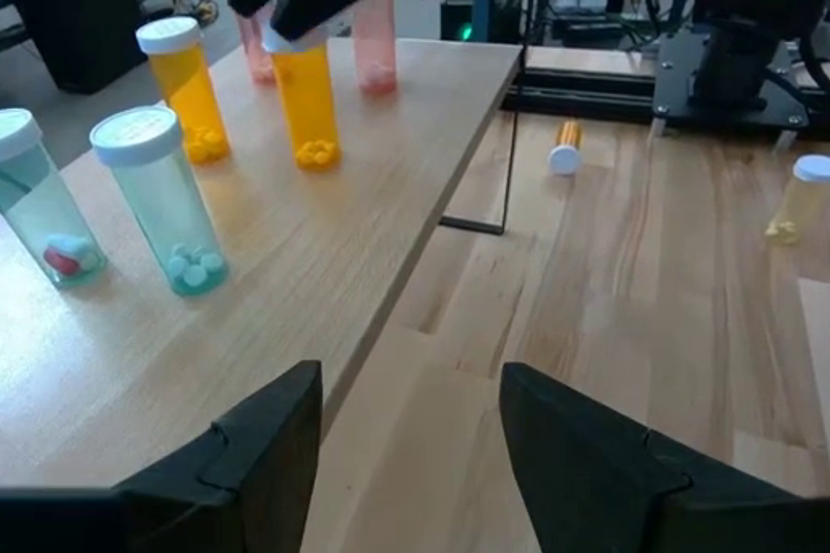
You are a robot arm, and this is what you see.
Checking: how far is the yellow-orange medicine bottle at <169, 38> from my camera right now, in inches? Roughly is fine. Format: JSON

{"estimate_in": 9}

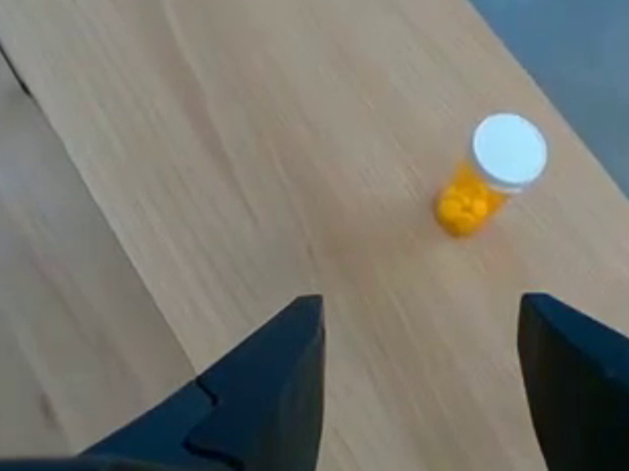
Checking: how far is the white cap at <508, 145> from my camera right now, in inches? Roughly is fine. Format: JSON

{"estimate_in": 9}

